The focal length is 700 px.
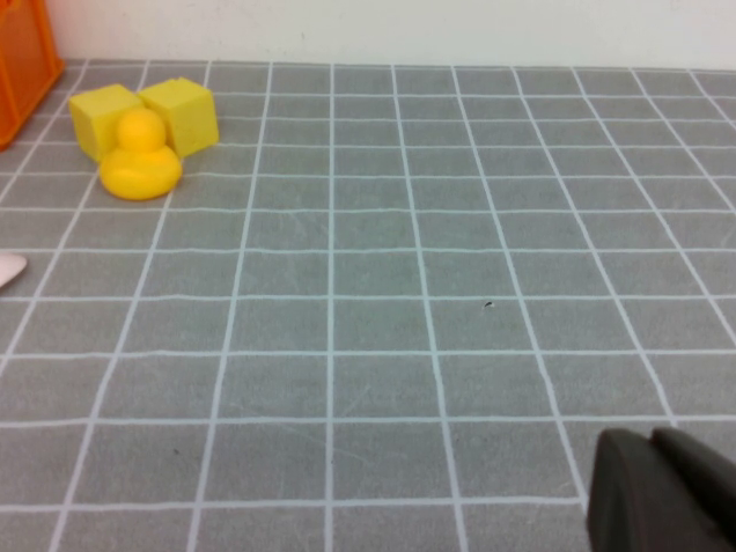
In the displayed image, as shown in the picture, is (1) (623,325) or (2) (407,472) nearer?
(2) (407,472)

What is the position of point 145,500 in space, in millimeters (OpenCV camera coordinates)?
(-85, 85, 267)

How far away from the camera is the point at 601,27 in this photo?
0.58 metres

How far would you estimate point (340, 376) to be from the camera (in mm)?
320

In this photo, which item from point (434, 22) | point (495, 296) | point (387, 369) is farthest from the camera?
point (434, 22)

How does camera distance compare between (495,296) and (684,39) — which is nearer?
(495,296)

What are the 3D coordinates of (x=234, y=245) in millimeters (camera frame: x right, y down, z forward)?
(-74, -17, 388)

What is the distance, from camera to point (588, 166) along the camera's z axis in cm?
47.8

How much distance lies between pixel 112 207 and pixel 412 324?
190 mm

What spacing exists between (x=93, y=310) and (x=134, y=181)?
9.5 cm

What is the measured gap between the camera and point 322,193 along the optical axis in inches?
17.03

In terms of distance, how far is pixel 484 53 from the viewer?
0.58 metres

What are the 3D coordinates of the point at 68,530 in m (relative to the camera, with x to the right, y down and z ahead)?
(-0.109, 0.093, 0.255)

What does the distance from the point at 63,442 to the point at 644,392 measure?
9.98 inches

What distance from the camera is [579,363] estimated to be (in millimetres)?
336

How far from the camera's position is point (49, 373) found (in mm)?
311

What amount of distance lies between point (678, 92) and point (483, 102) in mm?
167

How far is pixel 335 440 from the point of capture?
0.962ft

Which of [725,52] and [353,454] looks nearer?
[353,454]

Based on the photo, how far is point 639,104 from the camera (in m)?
0.55

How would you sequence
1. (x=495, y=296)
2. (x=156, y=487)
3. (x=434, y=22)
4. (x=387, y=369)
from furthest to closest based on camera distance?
(x=434, y=22), (x=495, y=296), (x=387, y=369), (x=156, y=487)

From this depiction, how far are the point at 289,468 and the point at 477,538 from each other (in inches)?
3.06

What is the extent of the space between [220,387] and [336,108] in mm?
273
